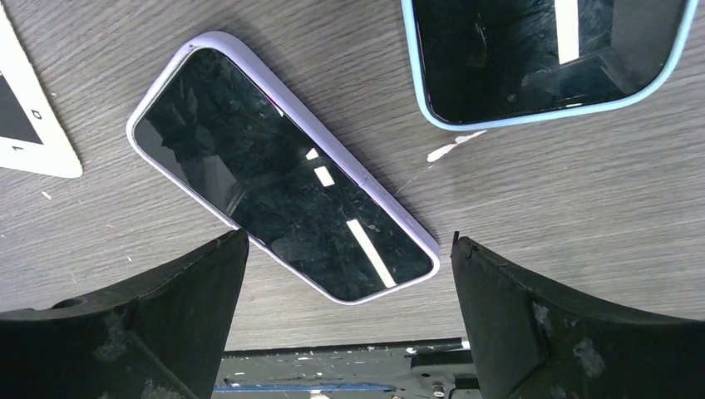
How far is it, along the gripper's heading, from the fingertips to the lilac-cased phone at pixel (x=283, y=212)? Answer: Around 1.0 inches.
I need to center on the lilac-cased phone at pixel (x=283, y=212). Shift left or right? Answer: Left.
